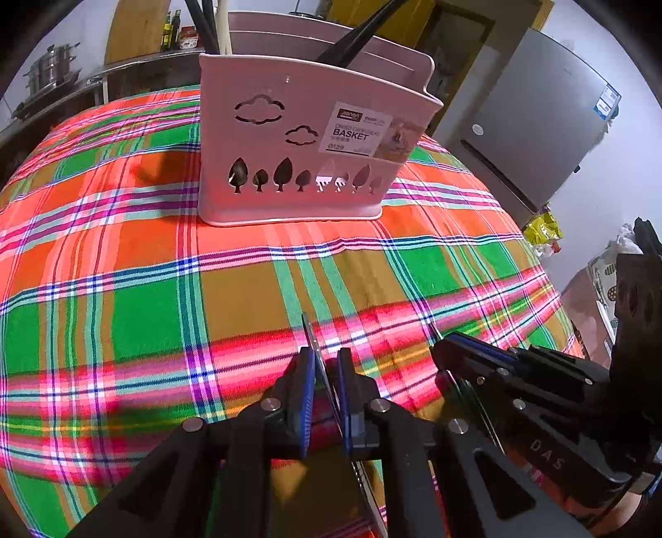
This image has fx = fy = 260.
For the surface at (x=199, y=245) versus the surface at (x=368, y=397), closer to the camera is the surface at (x=368, y=397).
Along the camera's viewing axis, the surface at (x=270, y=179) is 145 mm out.
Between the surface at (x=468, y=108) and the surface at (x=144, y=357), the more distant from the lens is the surface at (x=468, y=108).
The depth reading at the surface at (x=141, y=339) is 103 mm.
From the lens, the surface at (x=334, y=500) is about 90 mm away.
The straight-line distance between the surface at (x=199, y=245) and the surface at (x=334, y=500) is 160 mm.
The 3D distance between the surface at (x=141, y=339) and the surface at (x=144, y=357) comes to 10 mm.
